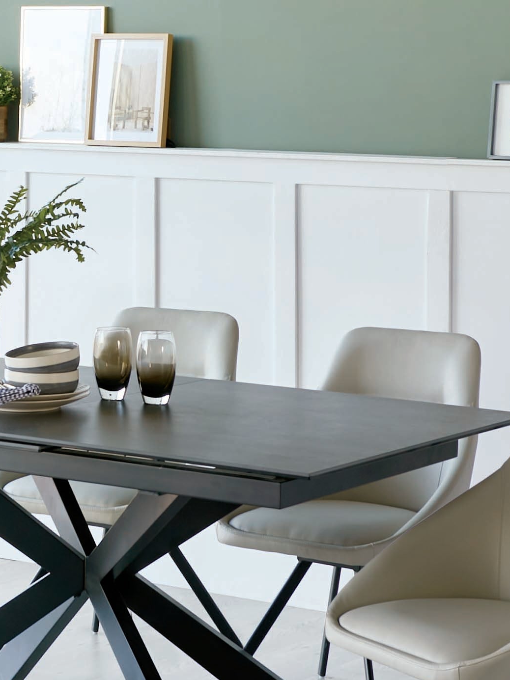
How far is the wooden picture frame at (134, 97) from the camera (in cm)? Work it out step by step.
Endpoints: (129, 33), (129, 146)
True span ≈ 38.1 cm
Span in pixels = 146 − 33 = 113 px
Focal length ≈ 1380 px
Distance from the camera = focal length × true span / span in pixels = 1380 × 38.1 / 113 = 465.3 cm
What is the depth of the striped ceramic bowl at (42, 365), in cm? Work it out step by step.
Endpoints: (4, 368), (78, 368)
True span ≈ 16.3 cm
Span in pixels = 78 − 4 = 74 px
Distance from the camera = focal length × true span / span in pixels = 1380 × 16.3 / 74 = 304.0 cm
